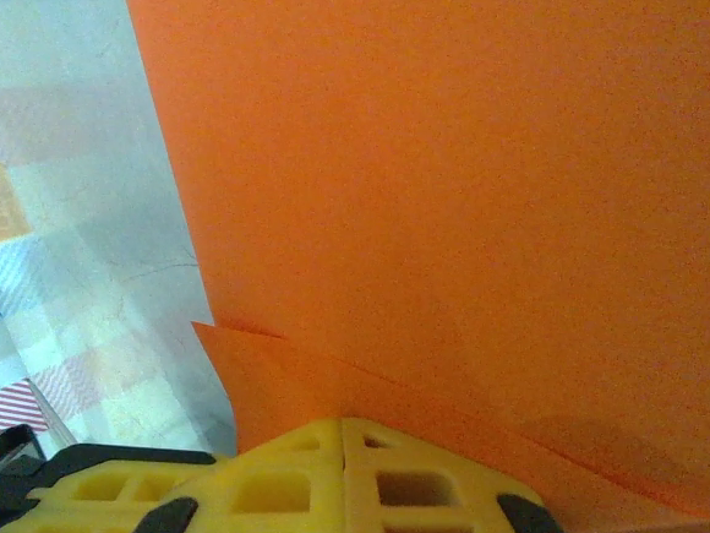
Question: Say the depth of pixel <442, 494>. In centimeters, please.
Answer: 7.1 cm.

Question: What's the camera's distance to pixel <244, 331> in centimeters?
Answer: 10.8 cm.

Question: Depth to pixel <296, 33>, please. In centimeters, please.
Answer: 6.5 cm.

